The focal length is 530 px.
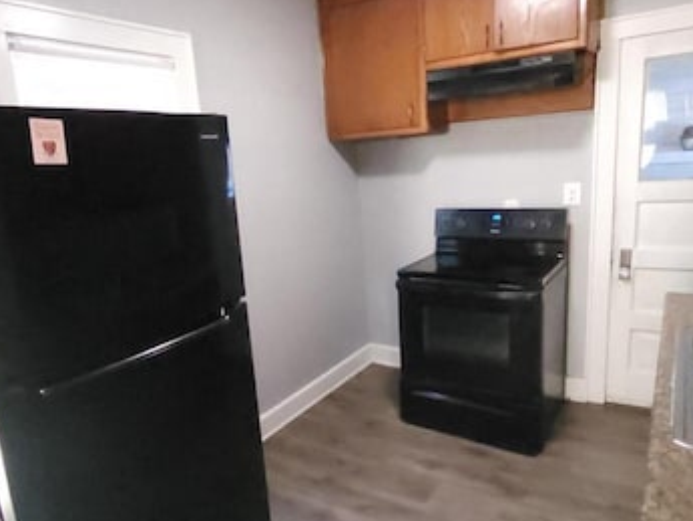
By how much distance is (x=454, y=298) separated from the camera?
261 centimetres

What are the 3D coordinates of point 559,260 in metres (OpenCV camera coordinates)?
(1.14, 0.01, 2.87)

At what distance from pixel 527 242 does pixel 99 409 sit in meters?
2.46

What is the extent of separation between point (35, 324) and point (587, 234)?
2716mm

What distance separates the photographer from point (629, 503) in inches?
86.4

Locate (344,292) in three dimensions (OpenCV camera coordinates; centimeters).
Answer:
(-2, 22, 348)

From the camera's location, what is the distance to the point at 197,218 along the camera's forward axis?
54.8 inches

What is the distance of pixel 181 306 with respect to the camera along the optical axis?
1.35m

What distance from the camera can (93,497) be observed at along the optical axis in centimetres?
116

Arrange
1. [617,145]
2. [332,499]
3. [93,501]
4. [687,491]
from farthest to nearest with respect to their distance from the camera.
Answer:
[617,145]
[332,499]
[93,501]
[687,491]

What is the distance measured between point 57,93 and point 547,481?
2.58 m

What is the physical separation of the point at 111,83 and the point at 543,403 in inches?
95.0

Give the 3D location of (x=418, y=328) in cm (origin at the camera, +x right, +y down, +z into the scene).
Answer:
(37, 36, 276)

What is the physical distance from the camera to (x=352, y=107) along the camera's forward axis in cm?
311

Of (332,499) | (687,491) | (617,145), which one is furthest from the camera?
(617,145)

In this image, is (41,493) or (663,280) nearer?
(41,493)

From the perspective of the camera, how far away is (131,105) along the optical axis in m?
2.19

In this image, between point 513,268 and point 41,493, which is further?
point 513,268

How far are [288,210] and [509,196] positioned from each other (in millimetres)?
1284

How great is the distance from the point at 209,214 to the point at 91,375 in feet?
1.67

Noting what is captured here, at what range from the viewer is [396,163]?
3.44 meters

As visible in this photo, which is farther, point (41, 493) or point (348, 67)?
point (348, 67)

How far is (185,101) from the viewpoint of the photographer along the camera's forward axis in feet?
7.58
